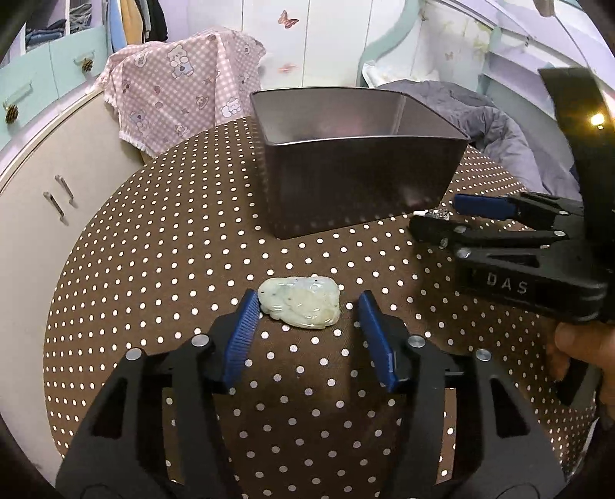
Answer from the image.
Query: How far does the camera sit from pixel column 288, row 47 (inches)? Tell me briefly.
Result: The range from the camera to pixel column 288, row 47 is 43.9 inches.
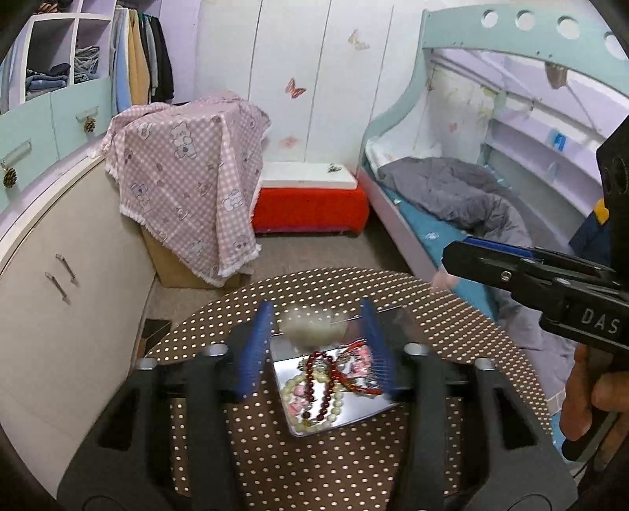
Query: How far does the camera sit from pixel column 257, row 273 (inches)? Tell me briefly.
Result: The range from the camera to pixel column 257, row 273 is 49.3 inches.
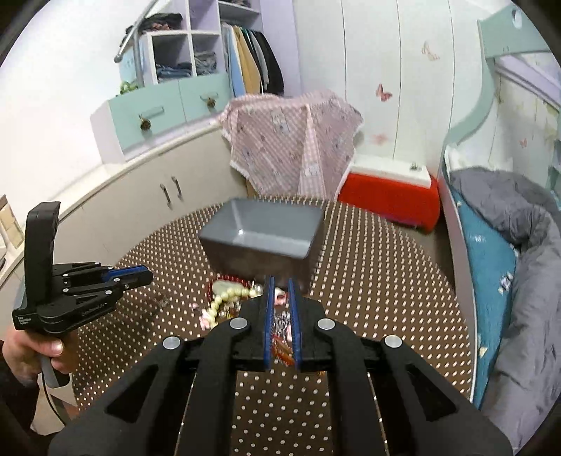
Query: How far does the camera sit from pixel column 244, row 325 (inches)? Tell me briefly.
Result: The range from the camera to pixel column 244, row 325 is 2.9 inches.
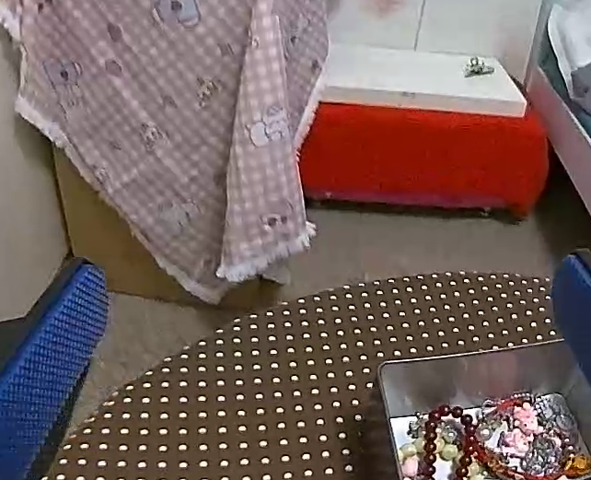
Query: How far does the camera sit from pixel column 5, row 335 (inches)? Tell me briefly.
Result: The range from the camera to pixel column 5, row 335 is 3.5 inches.
